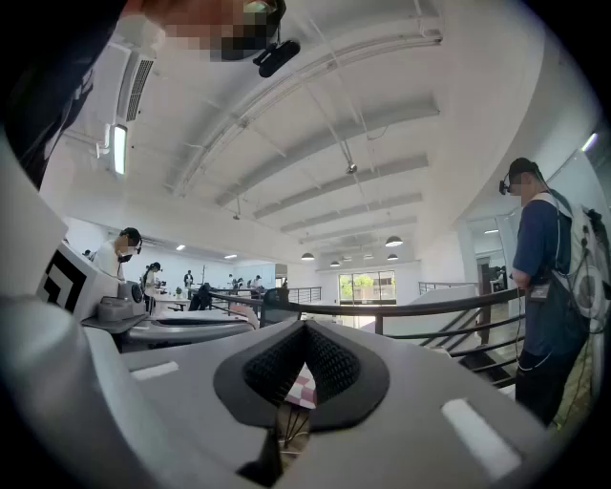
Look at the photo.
Q: is the spot at pixel [398, 259] behind the spot at pixel [176, 200] depth-wise
Write 1 for yes and 0 for no.
A: 1
Q: is the spot at pixel [256, 137] behind the spot at pixel [376, 265] depth-wise
Write 1 for yes and 0 for no.
A: 0
Q: is the spot at pixel [402, 250] behind the spot at pixel [211, 210] depth-wise
Write 1 for yes and 0 for no.
A: 1
